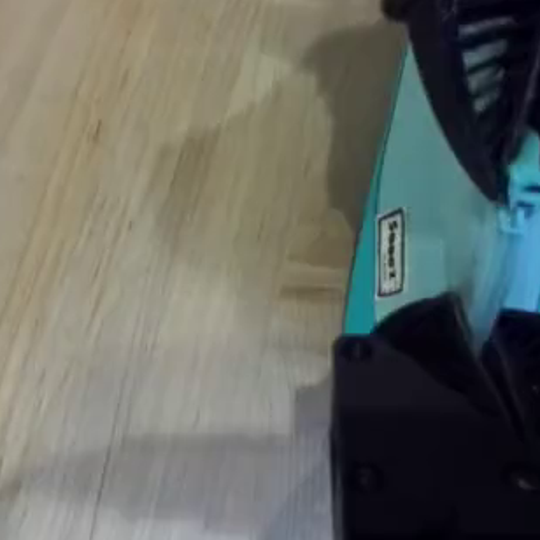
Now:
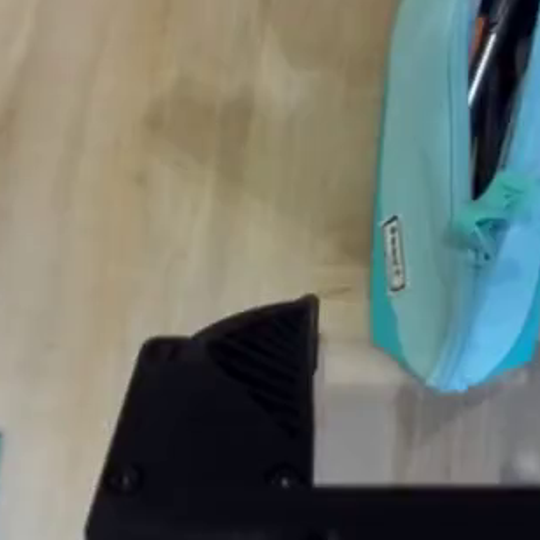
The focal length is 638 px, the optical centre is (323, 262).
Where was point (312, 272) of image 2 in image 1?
[281, 265]
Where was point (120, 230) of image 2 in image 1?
[58, 187]
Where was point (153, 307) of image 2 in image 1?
[84, 283]
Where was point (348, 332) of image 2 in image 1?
[316, 337]
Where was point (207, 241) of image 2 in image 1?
[163, 214]
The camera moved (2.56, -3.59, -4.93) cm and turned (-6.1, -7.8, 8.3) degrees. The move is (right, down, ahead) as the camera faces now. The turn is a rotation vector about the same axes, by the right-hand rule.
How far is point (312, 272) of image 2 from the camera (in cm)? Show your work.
Match in image 1: (281, 265)
Lens distortion: small
Without the rotation = (281, 265) rotated by (6.1, 7.8, -8.3) degrees = (364, 197)
Shift in y = 197 − 272 = -75 px
Pixels from centre = 197 − 262 = -65 px
Depth = (focal length × move down − pixels from centre × move ahead) / shift = (638 × (-3.59) − (-65) × (-4.93)) / (-75) = (-2290.42 − 320.45) / (-75) = -2610.87 / (-75) = 34.8 cm
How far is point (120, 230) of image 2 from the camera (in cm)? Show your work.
Match in image 1: (58, 187)
Lens distortion: small
Without the rotation = (58, 187) rotated by (6.1, 7.8, -8.3) degrees = (139, 154)
Shift in y = 154 − 230 = -76 px
Pixels from centre = 154 − 262 = -108 px
Depth = (focal length × move down − pixels from centre × move ahead) / shift = (638 × (-3.59) − (-108) × (-4.93)) / (-76) = (-2290.42 − 532.44) / (-76) = -2822.86 / (-76) = 37.1 cm
